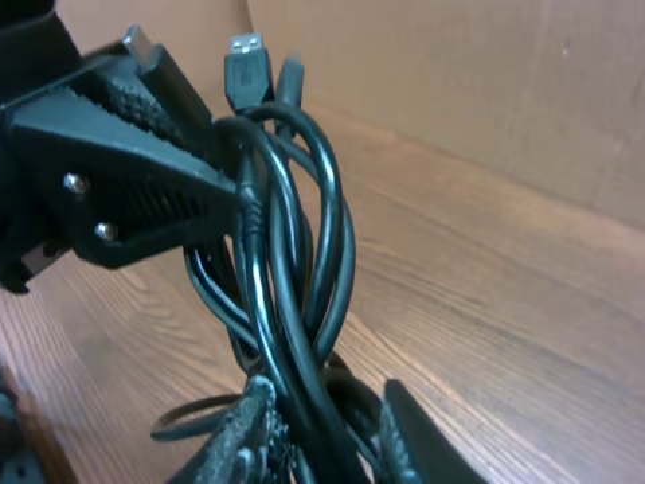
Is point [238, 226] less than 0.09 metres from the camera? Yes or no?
No
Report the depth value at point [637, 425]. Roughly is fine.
About 0.43 metres
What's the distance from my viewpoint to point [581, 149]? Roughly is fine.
About 0.61 metres
